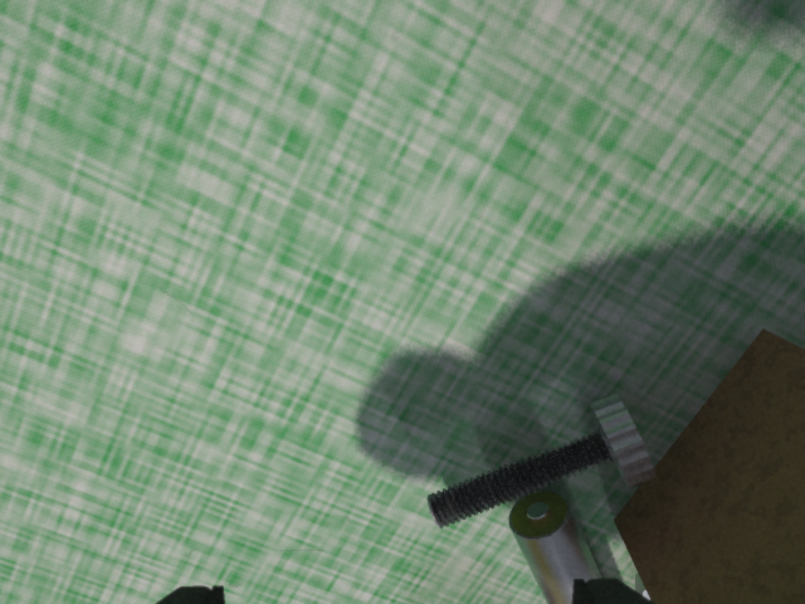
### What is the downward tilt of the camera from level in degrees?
Roughly 67 degrees.

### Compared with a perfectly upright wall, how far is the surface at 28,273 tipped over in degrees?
Roughly 90 degrees.

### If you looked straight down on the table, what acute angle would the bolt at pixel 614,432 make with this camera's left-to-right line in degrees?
Roughly 25 degrees.

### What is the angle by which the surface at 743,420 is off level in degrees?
Roughly 90 degrees.

